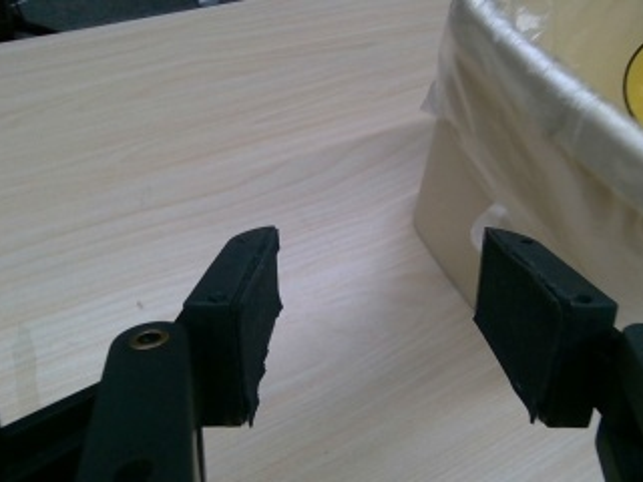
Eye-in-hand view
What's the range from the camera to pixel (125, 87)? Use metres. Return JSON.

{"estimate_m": 0.357}

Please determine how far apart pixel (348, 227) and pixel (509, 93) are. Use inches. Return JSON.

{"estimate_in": 5.8}

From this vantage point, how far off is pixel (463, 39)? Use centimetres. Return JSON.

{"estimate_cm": 17.2}

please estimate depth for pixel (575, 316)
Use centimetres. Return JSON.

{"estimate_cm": 7.0}

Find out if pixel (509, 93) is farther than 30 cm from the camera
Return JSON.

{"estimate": false}

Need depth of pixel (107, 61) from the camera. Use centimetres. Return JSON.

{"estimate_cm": 37.5}

